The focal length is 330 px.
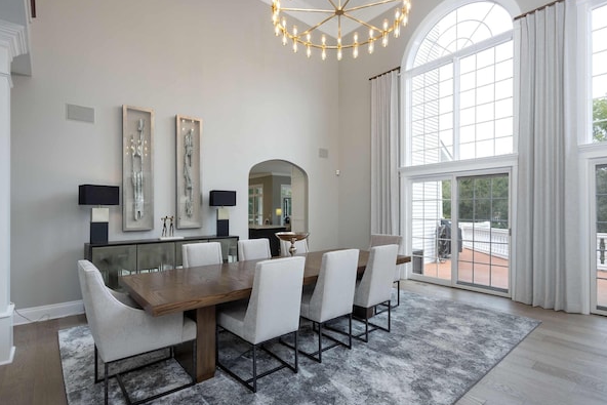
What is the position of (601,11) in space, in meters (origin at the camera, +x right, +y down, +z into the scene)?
(3.76, -2.40, 4.14)

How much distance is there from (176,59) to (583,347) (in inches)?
244

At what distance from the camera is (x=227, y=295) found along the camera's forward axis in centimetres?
233

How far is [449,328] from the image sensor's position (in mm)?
3560

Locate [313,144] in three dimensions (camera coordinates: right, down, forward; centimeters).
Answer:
(21, -124, 697)

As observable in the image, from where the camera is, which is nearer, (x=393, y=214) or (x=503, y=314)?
(x=503, y=314)

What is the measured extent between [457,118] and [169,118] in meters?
4.68

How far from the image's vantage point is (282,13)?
6.48 metres

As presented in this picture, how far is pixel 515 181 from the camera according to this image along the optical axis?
4683 mm

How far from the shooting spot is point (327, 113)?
7275mm

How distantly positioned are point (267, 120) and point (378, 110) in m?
2.22

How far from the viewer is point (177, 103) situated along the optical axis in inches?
200

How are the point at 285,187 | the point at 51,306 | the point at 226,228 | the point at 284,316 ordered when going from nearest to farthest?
1. the point at 284,316
2. the point at 51,306
3. the point at 226,228
4. the point at 285,187

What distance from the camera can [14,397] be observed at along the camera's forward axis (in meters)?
2.27

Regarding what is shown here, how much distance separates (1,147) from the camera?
2.82 m

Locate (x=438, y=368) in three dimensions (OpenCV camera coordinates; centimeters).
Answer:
(112, 138, 267)

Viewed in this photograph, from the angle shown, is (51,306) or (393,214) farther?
(393,214)

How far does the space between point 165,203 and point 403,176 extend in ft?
13.7

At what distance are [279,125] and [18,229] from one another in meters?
4.25

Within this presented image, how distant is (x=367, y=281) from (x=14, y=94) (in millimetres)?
4571

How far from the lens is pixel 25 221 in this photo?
154 inches

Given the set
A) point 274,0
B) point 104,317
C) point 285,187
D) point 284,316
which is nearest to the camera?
point 104,317

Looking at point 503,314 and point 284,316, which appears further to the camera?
point 503,314
